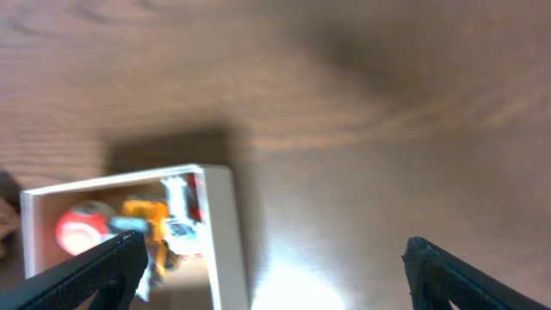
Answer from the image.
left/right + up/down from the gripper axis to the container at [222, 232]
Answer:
5.3 cm to the left, 12.2 cm down
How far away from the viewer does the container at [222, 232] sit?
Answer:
approx. 28.6 cm
